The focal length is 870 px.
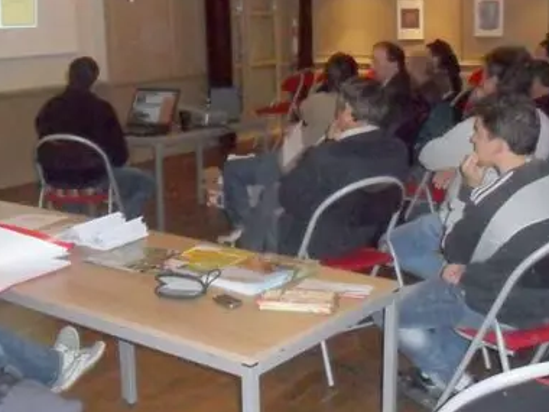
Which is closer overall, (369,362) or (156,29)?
(369,362)

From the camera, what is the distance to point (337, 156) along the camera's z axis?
356cm

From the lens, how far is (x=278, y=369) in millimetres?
3560

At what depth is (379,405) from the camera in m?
3.25

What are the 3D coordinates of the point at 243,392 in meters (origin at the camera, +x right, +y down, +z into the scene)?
(-0.07, 0.42, 1.93)

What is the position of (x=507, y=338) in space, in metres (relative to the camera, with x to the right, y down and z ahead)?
(0.72, 0.41, 2.70)

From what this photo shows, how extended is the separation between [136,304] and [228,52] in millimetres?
7287

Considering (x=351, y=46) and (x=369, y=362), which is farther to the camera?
(x=351, y=46)

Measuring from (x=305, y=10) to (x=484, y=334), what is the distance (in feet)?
25.6

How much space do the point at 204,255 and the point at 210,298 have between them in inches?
14.5

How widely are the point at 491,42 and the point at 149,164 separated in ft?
12.4

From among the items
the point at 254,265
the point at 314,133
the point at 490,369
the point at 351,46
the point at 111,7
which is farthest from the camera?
the point at 351,46

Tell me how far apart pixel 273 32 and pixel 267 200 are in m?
6.52

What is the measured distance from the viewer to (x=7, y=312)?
13.9 ft

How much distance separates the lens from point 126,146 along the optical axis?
16.4 ft

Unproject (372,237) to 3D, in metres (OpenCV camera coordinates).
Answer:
(0.39, 0.13, 3.44)

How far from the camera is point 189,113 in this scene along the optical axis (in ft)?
19.1

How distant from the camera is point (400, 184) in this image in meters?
3.36

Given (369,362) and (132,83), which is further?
(132,83)

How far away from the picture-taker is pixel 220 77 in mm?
9196

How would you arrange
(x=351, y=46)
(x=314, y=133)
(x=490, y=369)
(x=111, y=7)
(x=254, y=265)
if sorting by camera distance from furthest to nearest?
(x=351, y=46), (x=111, y=7), (x=314, y=133), (x=490, y=369), (x=254, y=265)

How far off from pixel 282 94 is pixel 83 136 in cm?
511

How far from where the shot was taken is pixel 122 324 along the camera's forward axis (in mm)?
2080
